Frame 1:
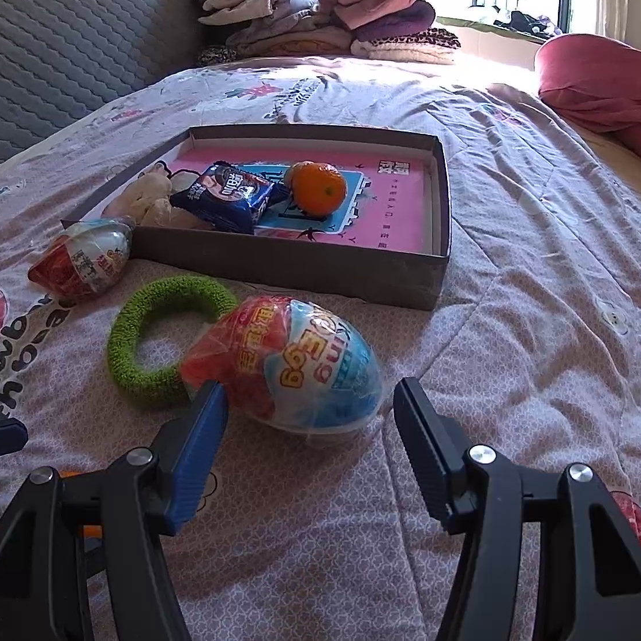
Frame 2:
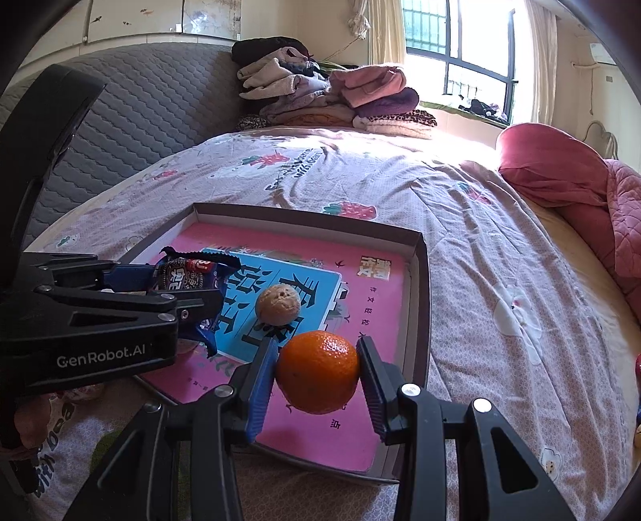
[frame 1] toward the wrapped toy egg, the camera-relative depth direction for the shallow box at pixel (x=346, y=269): closer
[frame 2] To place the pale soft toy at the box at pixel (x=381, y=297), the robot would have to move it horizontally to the right in the image.
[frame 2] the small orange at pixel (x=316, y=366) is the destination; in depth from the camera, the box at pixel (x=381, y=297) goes closer
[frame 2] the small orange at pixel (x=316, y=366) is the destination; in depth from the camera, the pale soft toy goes closer
